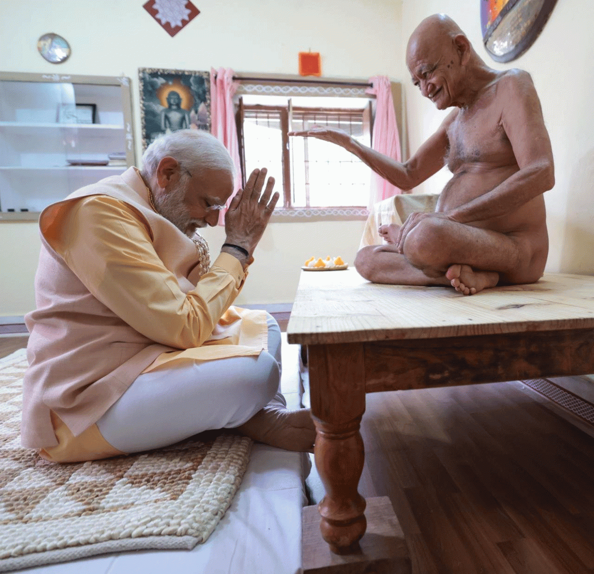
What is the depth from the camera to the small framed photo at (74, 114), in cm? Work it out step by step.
Opposite edges: (57, 113), (95, 113)
Physical span across the view: about 36.1 cm
Span in the image = 95 - 57 = 38 px
Focal length: about 360 px
Distance = focal length * physical span / span in the image = 360 * 36.1 / 38 = 342.0 cm
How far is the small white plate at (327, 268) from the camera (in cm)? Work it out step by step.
Opposite edges: (302, 269), (348, 266)
Physical span across the view: about 25.0 cm
Span in the image = sqrt((348 - 302)^2 + (269 - 266)^2) = 46 px
Distance = focal length * physical span / span in the image = 360 * 25.0 / 46 = 195.7 cm
